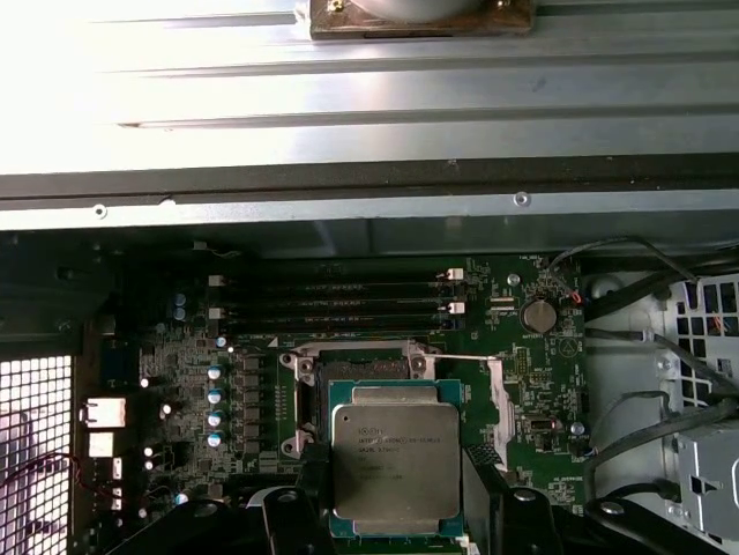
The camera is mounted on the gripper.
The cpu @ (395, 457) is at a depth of 15.0 cm.
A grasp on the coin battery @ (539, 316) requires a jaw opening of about 2.2 cm.
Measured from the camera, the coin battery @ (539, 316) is 28.7 cm away.
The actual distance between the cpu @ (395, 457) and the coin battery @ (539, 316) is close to 17.3 cm.
